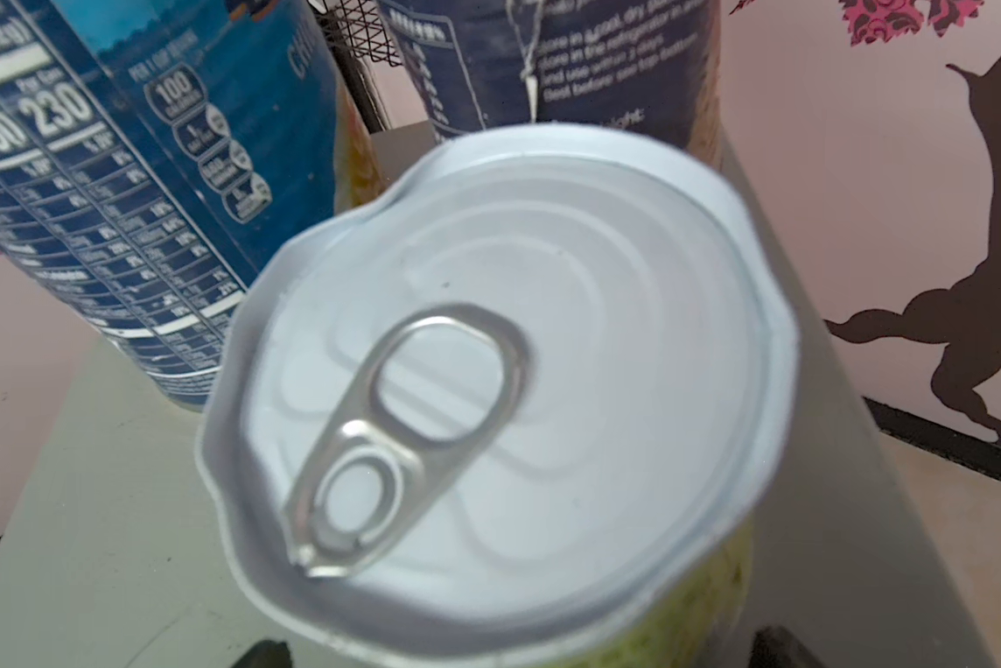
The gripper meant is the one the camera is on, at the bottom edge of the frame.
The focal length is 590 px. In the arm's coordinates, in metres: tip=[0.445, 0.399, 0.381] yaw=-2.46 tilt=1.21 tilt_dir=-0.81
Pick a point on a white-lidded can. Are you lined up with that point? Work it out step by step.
White-lidded can: pixel (499, 410)
Going straight down, the gripper lands at: (511, 663)
Offset right in the picture ≈ 0.009 m (measured in the arm's xy plane; from this camera angle, the point appears left of the landing spot)
Offset up in the picture ≈ 0.013 m
Picture right, in the arm's axes = (cos(yaw), sin(yaw)) = (cos(-2.46), sin(-2.46)) = (-0.777, -0.630)
Picture up, in the arm's axes = (-sin(yaw), cos(yaw)) = (0.630, -0.777)
Move = offset right × picture right + offset up × picture up = 0.009 × (-0.777, -0.630) + 0.013 × (0.630, -0.777) = (0.001, -0.016) m
Goal = tip + move = (0.445, 0.399) + (0.001, -0.016) = (0.446, 0.383) m
Distance to move = √(0.001² + (-0.016)²) = 0.016 m
Lined up (within 0.02 m)? 0.016 < 0.02, so yes
